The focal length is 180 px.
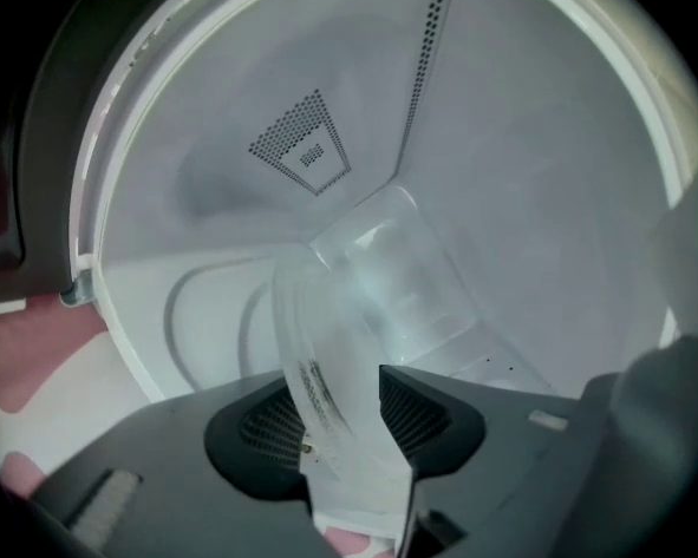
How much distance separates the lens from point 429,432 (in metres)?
0.052

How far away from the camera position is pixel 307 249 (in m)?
0.264

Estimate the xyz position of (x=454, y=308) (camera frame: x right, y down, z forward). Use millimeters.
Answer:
(168, 47, 259)

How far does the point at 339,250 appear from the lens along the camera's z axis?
28.3cm

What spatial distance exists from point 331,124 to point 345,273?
0.686 ft

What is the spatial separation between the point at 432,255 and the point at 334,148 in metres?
0.200

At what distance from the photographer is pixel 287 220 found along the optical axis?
0.186 metres

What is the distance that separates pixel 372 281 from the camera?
286mm

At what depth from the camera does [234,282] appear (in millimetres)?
118

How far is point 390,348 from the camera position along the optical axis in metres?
0.294

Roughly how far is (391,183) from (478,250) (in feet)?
0.509

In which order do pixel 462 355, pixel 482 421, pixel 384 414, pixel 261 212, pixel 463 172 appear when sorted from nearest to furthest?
1. pixel 482 421
2. pixel 384 414
3. pixel 463 172
4. pixel 261 212
5. pixel 462 355

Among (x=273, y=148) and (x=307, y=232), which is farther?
(x=307, y=232)

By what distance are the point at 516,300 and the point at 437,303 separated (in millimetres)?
135

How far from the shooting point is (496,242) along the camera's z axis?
0.127 metres

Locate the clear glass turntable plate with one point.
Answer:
(372, 296)

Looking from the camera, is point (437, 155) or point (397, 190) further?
point (397, 190)

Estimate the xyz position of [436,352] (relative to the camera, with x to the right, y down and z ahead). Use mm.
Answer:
(145, 121, 265)
